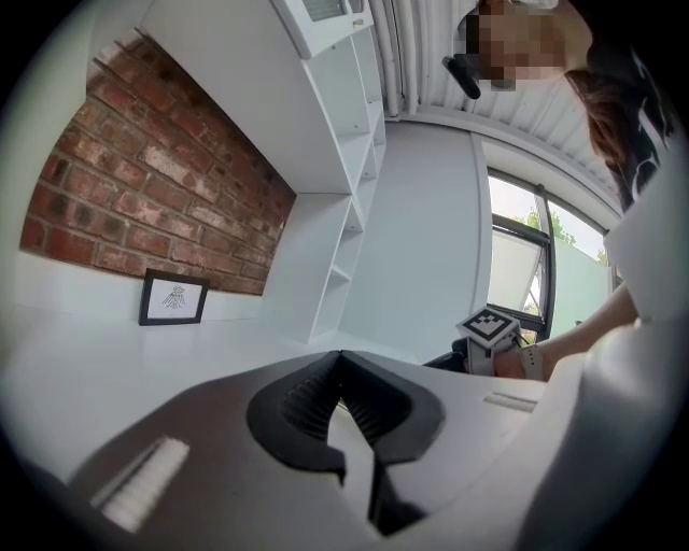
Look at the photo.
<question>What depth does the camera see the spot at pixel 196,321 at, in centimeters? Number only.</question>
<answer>31.3</answer>
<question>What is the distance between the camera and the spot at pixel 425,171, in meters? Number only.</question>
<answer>1.115</answer>
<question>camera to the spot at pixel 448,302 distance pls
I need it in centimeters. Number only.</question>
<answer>91.2</answer>
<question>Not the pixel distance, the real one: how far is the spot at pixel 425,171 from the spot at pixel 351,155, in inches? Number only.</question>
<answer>37.4</answer>
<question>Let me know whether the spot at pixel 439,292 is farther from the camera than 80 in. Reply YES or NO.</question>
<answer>NO</answer>
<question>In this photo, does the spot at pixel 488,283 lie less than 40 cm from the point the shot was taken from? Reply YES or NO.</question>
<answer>NO</answer>
